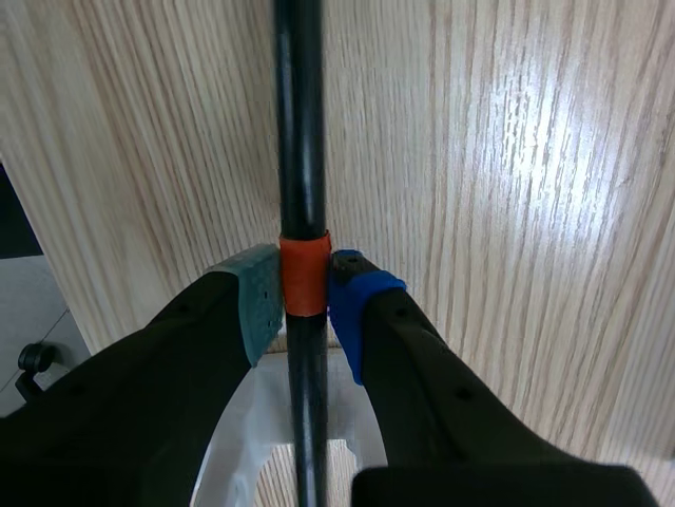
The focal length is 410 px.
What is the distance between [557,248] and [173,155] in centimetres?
12.5

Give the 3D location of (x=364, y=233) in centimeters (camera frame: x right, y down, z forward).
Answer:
(0.6, -0.6, 13.2)

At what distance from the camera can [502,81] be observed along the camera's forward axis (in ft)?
0.370

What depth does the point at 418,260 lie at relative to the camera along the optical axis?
0.450 feet

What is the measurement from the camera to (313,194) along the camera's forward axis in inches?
3.77

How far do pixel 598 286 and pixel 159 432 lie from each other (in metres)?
0.144

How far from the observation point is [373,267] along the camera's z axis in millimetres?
98

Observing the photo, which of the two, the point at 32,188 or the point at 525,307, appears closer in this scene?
the point at 32,188

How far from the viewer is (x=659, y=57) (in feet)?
0.365

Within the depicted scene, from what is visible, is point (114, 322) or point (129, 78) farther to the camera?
point (114, 322)

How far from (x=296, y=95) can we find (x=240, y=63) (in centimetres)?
3.1

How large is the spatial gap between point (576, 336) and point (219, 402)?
132 mm

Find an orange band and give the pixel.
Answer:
(304, 275)

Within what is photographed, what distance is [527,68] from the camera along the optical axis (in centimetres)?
11.1

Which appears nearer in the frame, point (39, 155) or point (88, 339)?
point (39, 155)

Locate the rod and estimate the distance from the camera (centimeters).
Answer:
[300, 117], 8.9 centimeters

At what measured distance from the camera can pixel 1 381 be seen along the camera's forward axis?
874 mm

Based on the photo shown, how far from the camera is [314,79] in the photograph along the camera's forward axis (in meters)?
0.088

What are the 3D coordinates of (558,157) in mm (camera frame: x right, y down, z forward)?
(64, -28, 123)
